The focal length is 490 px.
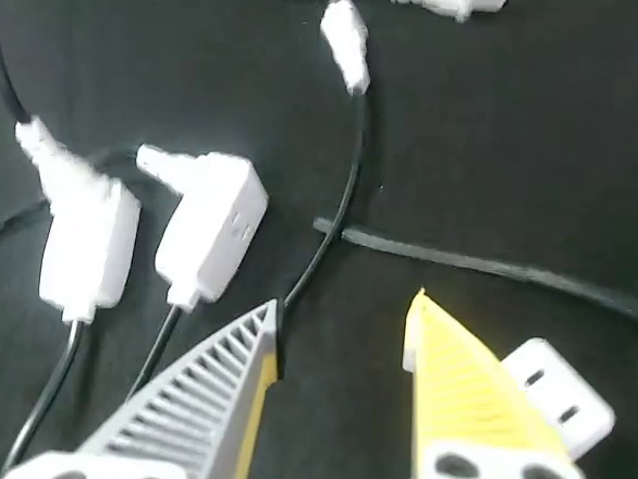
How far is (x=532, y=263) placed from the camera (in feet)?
0.595

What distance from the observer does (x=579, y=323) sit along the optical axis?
0.555 ft

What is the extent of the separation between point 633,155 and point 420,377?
150 millimetres

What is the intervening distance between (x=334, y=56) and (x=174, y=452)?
212 millimetres

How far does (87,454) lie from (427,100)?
19.6 cm

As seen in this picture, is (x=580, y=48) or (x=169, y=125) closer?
(x=580, y=48)

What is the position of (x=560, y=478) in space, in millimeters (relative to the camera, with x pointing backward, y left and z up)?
(-73, -35, -35)

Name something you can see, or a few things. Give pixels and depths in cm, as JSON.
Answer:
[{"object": "white outlet socket", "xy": [563, 403], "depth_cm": 15.3}, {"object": "angled white connector", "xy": [211, 221], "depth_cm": 18.3}, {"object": "straight white connector", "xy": [84, 240], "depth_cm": 19.4}]

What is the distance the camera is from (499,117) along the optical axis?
0.212 meters

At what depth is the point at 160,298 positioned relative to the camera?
0.204 metres

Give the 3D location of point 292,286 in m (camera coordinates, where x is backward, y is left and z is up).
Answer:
(-0.195, 0.011, -0.019)

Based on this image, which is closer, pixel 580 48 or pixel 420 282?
pixel 420 282

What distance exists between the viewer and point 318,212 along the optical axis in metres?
0.208

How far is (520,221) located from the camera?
0.621 feet

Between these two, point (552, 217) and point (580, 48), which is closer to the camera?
point (552, 217)

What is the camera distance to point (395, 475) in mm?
159

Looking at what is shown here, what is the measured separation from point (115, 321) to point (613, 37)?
247 millimetres

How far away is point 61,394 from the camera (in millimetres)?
194
